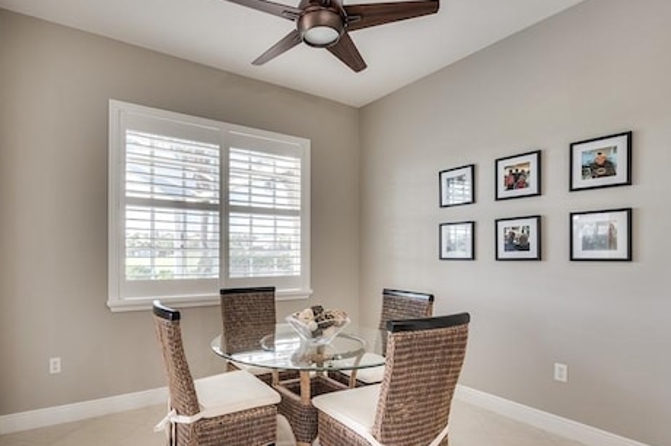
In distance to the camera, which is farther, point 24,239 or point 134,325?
point 134,325

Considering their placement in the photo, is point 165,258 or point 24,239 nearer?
point 24,239

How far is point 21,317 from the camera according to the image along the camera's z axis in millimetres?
2419

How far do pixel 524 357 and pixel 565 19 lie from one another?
238 cm

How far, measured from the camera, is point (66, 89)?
8.97 feet

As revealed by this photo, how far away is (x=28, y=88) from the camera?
257cm

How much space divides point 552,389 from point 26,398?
3648mm

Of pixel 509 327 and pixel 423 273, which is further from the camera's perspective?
pixel 423 273

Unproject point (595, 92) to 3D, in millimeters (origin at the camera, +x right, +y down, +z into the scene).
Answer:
(1645, -819, 2839)

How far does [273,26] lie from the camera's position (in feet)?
9.74

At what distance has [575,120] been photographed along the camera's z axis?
2922 mm

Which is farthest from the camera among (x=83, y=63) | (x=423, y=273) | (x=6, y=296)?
(x=423, y=273)

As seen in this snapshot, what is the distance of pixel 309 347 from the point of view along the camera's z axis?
223cm

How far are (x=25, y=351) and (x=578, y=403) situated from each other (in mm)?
3756

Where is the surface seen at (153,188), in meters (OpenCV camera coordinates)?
(-1.48, -0.27, 3.06)

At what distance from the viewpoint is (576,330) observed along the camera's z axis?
279 centimetres

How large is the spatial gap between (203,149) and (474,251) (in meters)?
2.45

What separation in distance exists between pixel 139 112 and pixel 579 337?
3575mm

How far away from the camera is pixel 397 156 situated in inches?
163

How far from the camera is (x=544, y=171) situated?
3050mm

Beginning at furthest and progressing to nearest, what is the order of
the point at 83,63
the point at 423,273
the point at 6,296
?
the point at 423,273, the point at 83,63, the point at 6,296

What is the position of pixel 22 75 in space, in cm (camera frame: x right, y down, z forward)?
(-215, -101, 256)

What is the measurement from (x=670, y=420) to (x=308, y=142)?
3385 millimetres
